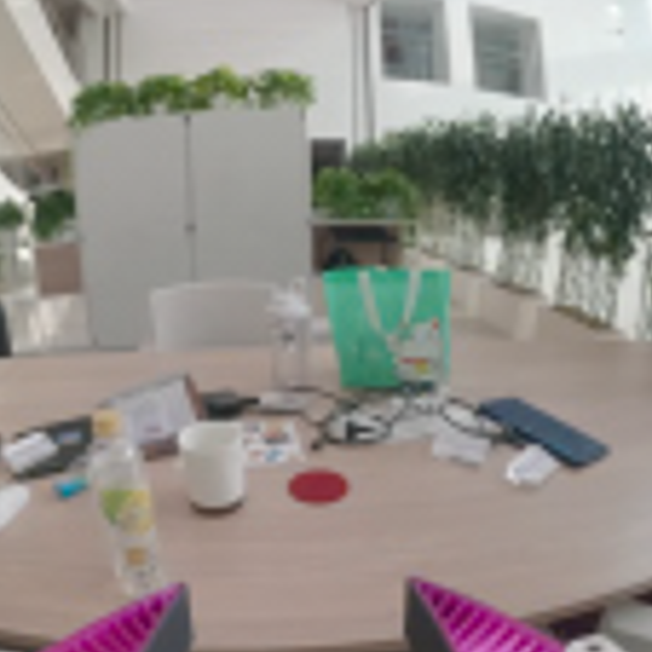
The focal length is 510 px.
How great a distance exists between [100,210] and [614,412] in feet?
10.548

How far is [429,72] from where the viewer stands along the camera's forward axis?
6639mm

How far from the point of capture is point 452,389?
1070 mm

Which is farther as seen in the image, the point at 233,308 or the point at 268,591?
the point at 233,308

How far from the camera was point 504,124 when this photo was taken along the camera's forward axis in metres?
4.084

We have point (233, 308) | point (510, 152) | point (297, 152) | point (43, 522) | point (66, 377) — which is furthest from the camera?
point (510, 152)

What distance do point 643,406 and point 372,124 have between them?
6.879 m

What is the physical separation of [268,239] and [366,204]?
0.735m

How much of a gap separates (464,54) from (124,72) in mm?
5151

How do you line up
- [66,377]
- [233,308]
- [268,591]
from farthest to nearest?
[233,308] > [66,377] > [268,591]

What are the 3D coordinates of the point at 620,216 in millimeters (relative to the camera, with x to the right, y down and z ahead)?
(1904, -771, 2820)

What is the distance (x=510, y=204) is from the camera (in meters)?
4.005

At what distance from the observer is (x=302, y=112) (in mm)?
3188

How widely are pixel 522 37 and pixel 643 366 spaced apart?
21.329 feet

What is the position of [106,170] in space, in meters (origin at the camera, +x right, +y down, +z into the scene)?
(-1.450, -1.100, 3.086)

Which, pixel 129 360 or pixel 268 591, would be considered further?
pixel 129 360

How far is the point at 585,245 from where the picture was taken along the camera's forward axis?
125.87 inches

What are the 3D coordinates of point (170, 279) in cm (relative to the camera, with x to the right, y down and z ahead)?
(-105.5, -33.6, 334.2)

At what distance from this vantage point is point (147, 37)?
6794 millimetres

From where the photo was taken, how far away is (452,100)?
6640 mm

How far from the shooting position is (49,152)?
6405 millimetres

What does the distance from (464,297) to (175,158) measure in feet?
9.549

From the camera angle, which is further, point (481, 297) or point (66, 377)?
point (481, 297)
